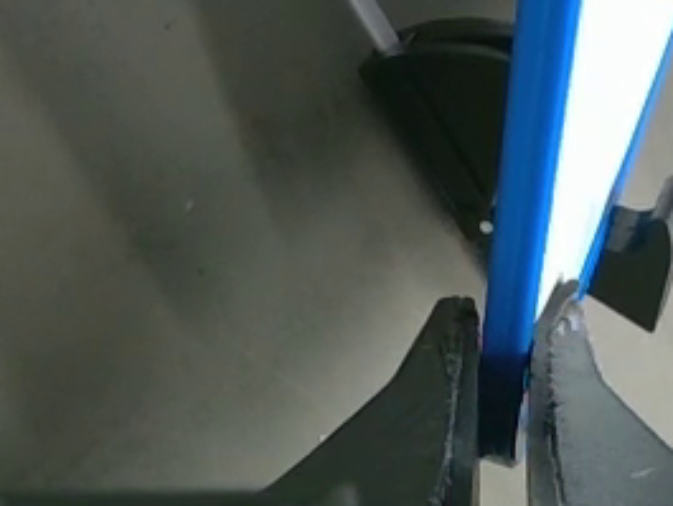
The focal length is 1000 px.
[INFO] distance camera to the spot at (275, 446): 15.9 centimetres
[INFO] the spot at (372, 387) distance from the spot at (631, 375): 9.8 centimetres
[INFO] farther one between the spot at (623, 230) and the spot at (422, 441): the spot at (623, 230)
[INFO] measured depth of the spot at (328, 410): 16.8 centimetres
